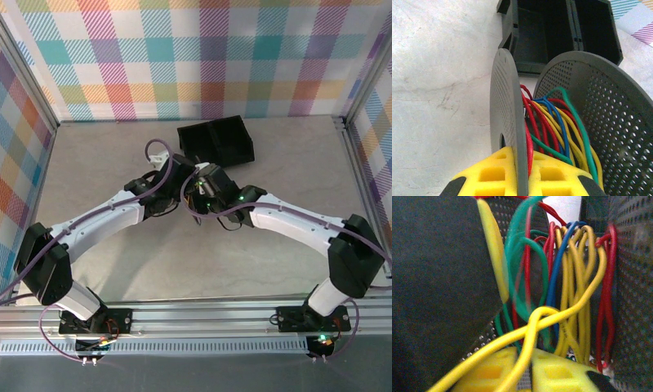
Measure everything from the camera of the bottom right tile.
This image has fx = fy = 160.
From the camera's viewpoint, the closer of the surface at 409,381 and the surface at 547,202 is the surface at 409,381.
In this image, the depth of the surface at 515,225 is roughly 92 millimetres.
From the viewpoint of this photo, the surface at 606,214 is 215 millimetres away.
